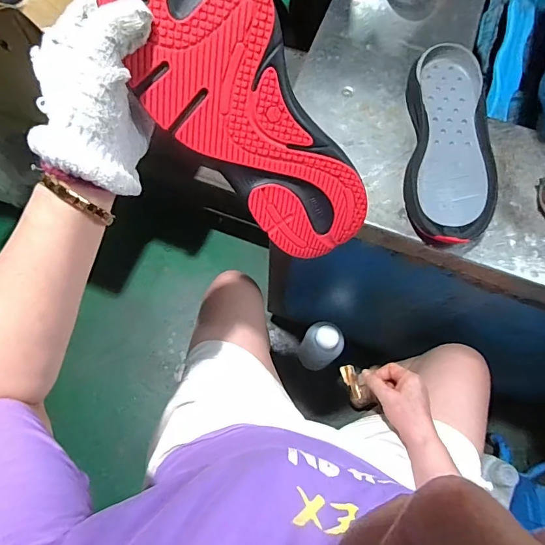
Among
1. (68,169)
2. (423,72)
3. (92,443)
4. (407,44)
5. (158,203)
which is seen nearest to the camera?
(68,169)

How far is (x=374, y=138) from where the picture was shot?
568 millimetres

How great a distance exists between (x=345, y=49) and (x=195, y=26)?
0.425 metres

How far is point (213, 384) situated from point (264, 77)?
0.392 metres

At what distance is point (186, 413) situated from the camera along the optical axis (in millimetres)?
527

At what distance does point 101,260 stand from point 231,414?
815 millimetres

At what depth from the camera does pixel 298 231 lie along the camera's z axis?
1.209 ft

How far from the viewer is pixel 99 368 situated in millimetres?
1149

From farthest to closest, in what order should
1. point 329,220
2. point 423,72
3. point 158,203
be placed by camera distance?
point 158,203 > point 423,72 > point 329,220

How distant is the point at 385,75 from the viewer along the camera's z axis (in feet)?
1.995

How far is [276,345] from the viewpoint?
116.2 centimetres

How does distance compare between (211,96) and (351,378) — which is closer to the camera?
(211,96)

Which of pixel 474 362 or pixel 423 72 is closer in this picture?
pixel 423 72

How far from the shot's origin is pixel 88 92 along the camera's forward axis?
0.254 meters

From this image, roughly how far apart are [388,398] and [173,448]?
286 millimetres

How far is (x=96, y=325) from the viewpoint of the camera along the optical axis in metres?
1.169

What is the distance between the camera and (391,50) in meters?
0.628

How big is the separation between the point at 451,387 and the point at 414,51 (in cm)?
51.7

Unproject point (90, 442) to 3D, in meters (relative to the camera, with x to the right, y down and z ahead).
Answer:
(-0.493, 0.461, 1.093)

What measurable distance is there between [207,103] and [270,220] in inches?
4.29

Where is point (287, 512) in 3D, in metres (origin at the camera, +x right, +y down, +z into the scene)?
(0.011, 0.166, 0.279)

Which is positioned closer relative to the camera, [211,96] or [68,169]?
[68,169]

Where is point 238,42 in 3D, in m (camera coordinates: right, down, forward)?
(-0.024, -0.162, 0.284)
